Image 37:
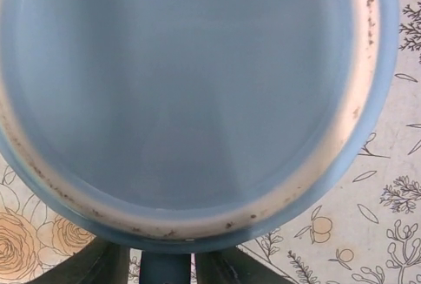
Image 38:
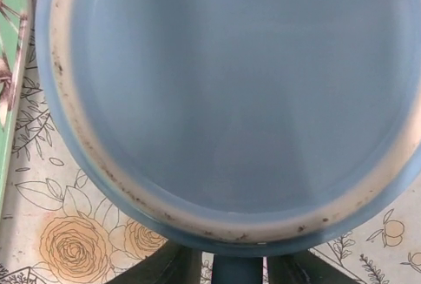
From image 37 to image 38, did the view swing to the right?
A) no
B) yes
A
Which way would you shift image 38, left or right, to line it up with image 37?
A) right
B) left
B
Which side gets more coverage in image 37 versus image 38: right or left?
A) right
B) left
A
